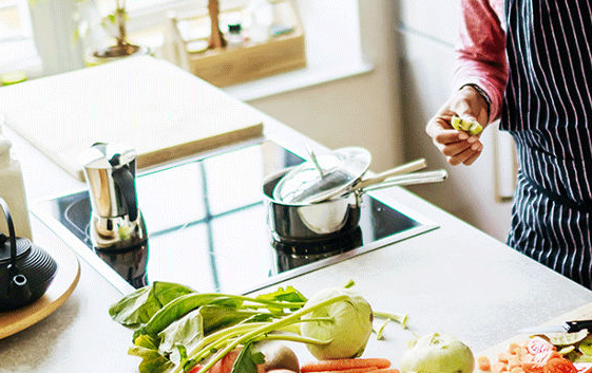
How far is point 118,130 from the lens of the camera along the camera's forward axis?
236cm

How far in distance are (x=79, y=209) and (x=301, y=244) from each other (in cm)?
45

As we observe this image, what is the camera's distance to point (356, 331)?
1.52 metres

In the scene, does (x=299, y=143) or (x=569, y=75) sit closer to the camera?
(x=569, y=75)

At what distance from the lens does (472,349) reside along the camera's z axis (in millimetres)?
1543

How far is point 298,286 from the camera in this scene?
1.78 metres

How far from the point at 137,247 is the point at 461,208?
1657 millimetres

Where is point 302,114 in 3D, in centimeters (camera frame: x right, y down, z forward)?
(2, -21, 346)

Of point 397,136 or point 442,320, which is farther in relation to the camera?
point 397,136

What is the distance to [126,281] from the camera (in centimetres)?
186

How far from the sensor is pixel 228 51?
3.35 meters

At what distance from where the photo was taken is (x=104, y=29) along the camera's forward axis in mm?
3238

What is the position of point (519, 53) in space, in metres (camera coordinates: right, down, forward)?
(0.35, -0.21, 1.83)

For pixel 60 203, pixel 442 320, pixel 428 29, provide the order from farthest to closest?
pixel 428 29, pixel 60 203, pixel 442 320

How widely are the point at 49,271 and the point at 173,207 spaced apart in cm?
37

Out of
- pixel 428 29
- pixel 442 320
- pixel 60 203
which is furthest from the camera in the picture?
pixel 428 29

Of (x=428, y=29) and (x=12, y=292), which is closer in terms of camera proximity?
(x=12, y=292)

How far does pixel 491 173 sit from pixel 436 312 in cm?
163

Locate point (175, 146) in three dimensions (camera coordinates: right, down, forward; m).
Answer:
(-0.23, -0.08, 2.28)

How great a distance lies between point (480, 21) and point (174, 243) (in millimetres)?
623

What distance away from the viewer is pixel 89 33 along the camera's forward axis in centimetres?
334

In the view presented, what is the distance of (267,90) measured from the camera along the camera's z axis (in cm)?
335

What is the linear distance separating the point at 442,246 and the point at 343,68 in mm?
1724
